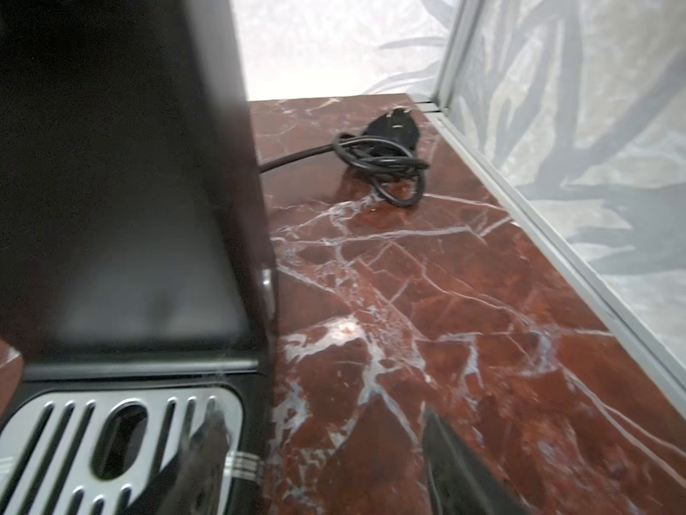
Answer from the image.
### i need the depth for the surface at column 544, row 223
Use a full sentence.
In camera coordinates, the surface at column 544, row 223 has a depth of 13.7 inches.

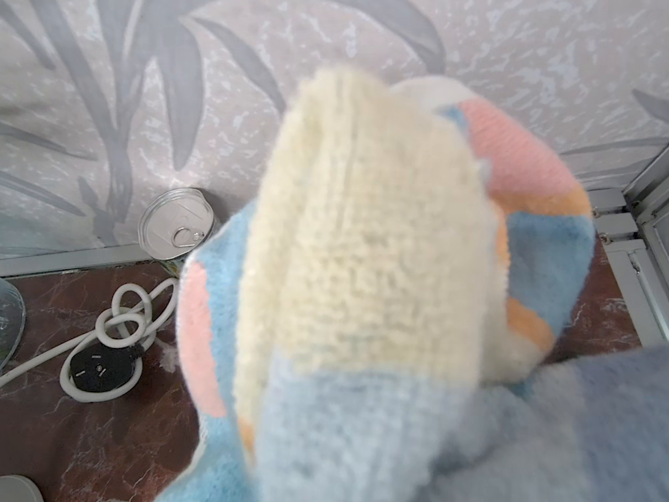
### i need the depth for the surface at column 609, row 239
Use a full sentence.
In camera coordinates, the surface at column 609, row 239 has a depth of 15.4 inches.

